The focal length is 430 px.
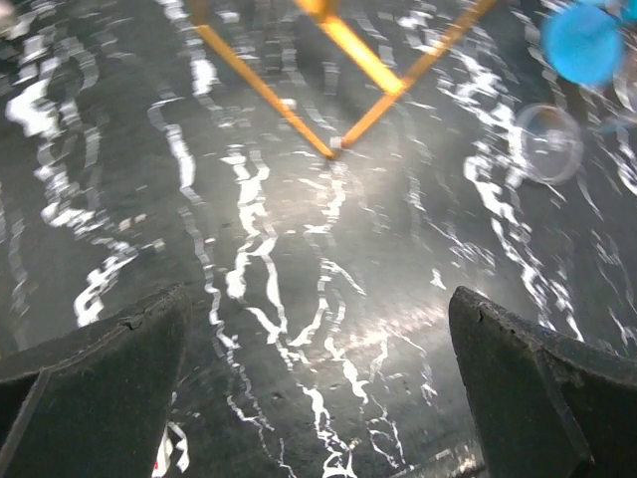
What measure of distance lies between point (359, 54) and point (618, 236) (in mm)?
277

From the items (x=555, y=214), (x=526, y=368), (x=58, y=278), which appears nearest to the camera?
(x=526, y=368)

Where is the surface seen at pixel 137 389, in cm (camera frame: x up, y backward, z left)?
(-3.8, -10.7, 4.5)

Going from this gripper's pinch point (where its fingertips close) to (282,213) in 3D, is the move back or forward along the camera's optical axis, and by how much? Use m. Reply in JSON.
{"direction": "forward", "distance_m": 0.186}

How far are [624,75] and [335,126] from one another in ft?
0.90

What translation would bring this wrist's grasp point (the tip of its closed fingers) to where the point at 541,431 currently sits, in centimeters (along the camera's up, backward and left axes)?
(-2.0, 6.4, -4.5)

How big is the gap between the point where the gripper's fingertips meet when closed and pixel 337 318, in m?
0.19

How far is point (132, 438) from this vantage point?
104 millimetres

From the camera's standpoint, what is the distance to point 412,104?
35.5 centimetres

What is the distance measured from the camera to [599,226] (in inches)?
14.55

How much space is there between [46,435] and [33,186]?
298 mm

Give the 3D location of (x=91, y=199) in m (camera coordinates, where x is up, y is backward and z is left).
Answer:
(0.029, -0.318, 0.167)

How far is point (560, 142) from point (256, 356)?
12.37 inches

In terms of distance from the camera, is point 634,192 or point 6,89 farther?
point 634,192

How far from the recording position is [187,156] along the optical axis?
32.9cm

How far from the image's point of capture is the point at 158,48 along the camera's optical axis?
33.2 cm

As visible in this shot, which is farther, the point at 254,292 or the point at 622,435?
the point at 254,292

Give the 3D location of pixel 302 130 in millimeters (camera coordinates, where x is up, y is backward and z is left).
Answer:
(85, -341, 13)

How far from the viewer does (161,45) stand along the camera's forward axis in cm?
33.2

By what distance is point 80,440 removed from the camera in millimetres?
82

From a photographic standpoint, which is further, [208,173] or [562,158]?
[562,158]

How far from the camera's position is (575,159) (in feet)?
1.22

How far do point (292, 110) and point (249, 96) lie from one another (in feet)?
0.11

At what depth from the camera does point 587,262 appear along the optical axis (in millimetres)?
366

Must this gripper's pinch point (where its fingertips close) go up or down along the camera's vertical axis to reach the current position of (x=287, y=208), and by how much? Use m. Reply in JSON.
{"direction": "up", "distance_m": 0.043}

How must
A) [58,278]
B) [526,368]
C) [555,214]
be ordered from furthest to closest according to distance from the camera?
[555,214] > [58,278] > [526,368]

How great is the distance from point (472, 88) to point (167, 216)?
0.888ft
